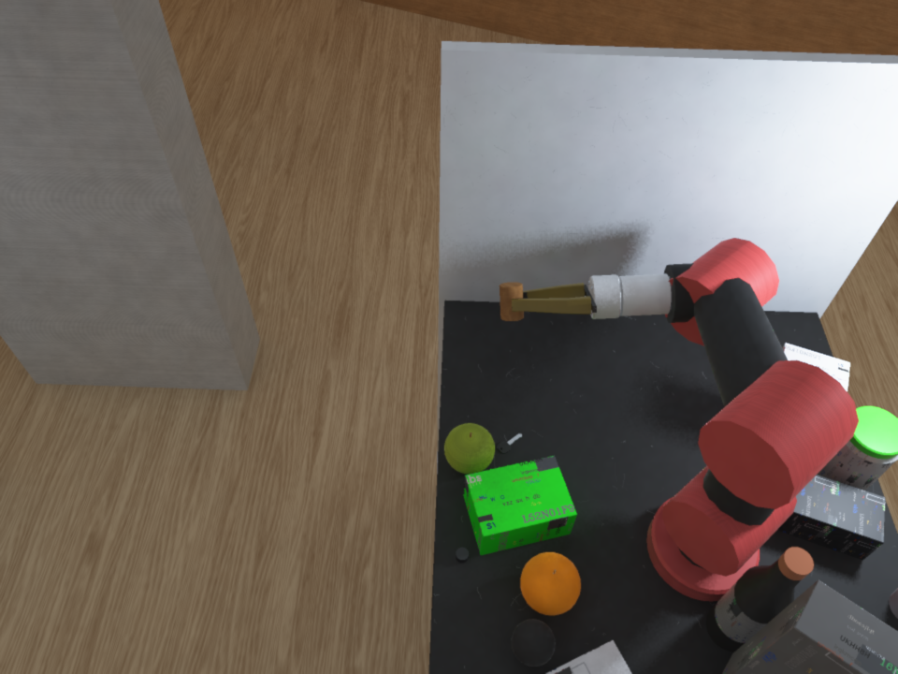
Guess how far the cylinder at (506,300) is from the lens.
1) 105.5 centimetres
2) 179.1 centimetres
3) 304.1 centimetres
1
how far is the cylinder at (506,300) from pixel (557,412) in real life
1) 33.6 centimetres
2) 9.0 centimetres
3) 14.0 centimetres
4) 21.6 centimetres
4
Tell me whether the box at (518,505) is closer to the camera than the bottle at (757,599).
1) No
2) Yes
1
For this image, determine the depth of the jar at (865,450).
1) 98.7 centimetres
2) 65.9 centimetres
1
Find the difference in distance from the camera, pixel (557,412) versus pixel (560,666).
1) 36.3 centimetres
2) 54.1 centimetres
3) 24.3 centimetres
4) 16.3 centimetres
3
Calculate the distance from the bottle at (757,599) to the box at (518,505).
1) 15.9 centimetres
2) 30.7 centimetres
2
